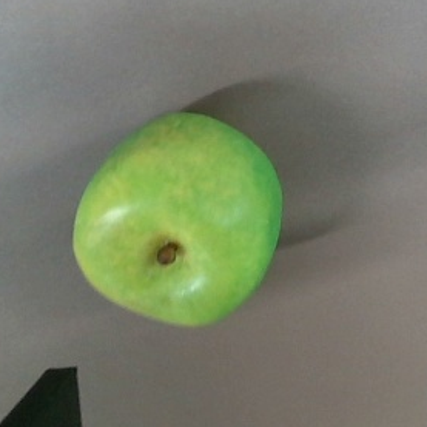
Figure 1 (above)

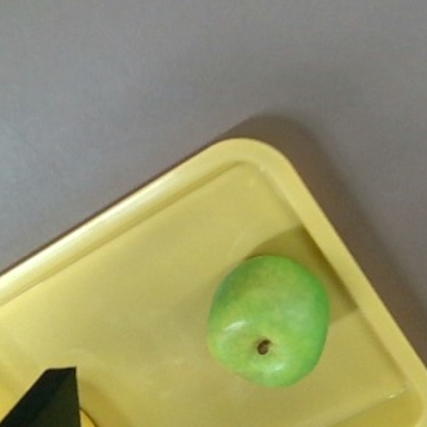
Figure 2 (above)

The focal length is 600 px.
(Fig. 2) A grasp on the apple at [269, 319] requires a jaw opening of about 3 inches.
